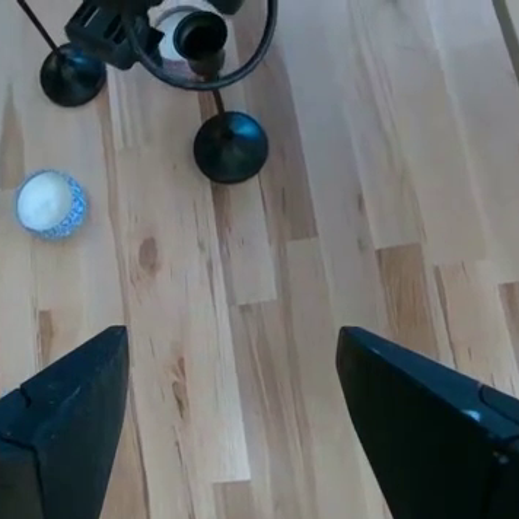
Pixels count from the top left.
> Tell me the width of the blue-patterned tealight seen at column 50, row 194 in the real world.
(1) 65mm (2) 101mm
1
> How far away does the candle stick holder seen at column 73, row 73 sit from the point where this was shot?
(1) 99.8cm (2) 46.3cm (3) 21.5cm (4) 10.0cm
2
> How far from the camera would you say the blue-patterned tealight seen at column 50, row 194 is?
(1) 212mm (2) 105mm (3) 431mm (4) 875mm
3
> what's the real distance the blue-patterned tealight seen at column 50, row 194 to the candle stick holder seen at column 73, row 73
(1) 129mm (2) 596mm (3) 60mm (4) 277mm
1
